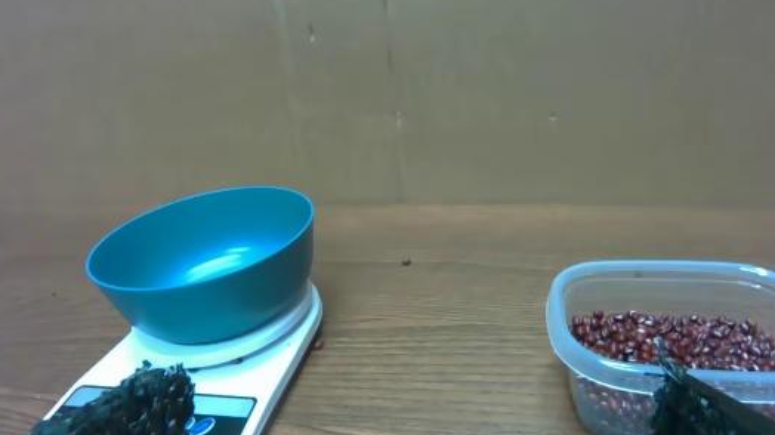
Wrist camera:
Input: Viewed in portrait after an anticlockwise quarter-turn, does the scale near (241, 369) lie toward the bottom or top?
Output: Bottom.
Input: Would the bowl near (201, 265) be cut away before the middle if you cropped the photo bit by bit from its right side?
Output: No.
Input: For someone behind the camera facing the same way, is the bowl near (201, 265) on their right-hand side?
Output: No.
